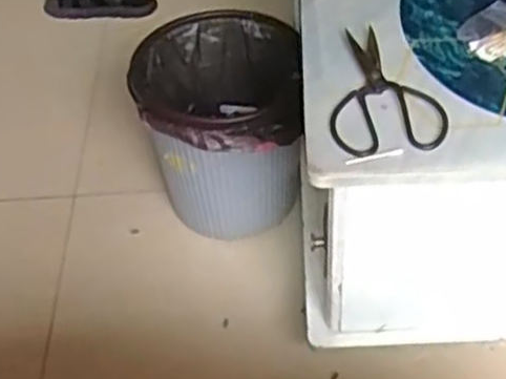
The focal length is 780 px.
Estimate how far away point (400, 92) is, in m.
0.804
